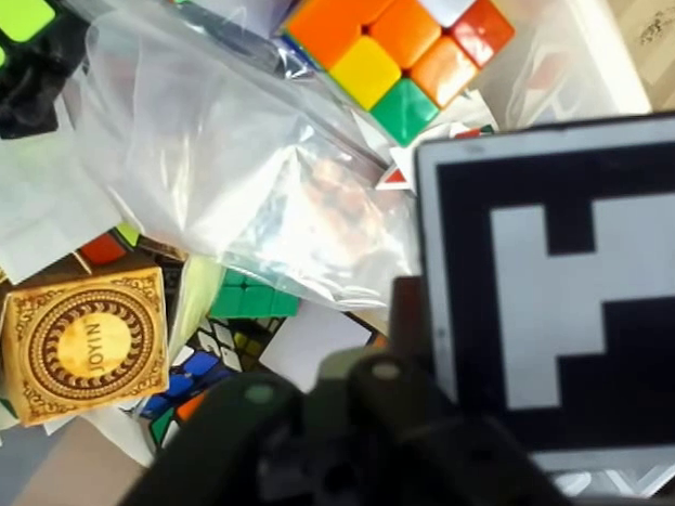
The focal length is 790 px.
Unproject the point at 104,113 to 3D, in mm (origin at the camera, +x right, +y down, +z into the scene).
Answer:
(-78, -48, 280)

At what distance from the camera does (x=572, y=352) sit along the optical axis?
0.396 ft

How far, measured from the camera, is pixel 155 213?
12.13 inches

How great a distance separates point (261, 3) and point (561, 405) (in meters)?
0.208

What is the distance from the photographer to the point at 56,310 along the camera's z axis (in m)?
0.321

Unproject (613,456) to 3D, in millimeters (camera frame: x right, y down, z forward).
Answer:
(43, 32, 121)

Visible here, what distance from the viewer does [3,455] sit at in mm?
372

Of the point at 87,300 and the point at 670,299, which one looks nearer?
the point at 670,299

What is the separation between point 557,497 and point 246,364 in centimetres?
40.9

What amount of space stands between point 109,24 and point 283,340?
245 mm

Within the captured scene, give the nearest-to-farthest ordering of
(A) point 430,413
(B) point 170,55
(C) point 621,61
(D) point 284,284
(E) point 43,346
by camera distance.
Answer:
(A) point 430,413 → (C) point 621,61 → (B) point 170,55 → (E) point 43,346 → (D) point 284,284

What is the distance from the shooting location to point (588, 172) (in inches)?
4.60

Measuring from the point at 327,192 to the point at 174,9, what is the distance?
5.10 inches

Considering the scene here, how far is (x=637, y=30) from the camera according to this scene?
23.29 inches

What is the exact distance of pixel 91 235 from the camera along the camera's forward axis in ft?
0.975

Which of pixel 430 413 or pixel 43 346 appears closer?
pixel 430 413

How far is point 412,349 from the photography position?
0.131 meters

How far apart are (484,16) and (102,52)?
0.414 ft

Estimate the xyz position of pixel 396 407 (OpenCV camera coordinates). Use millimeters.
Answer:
(8, 22, 113)

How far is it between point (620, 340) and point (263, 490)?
2.25 inches

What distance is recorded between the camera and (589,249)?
0.118 m

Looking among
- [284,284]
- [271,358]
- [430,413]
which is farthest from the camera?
[271,358]

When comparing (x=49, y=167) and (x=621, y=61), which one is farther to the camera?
(x=49, y=167)
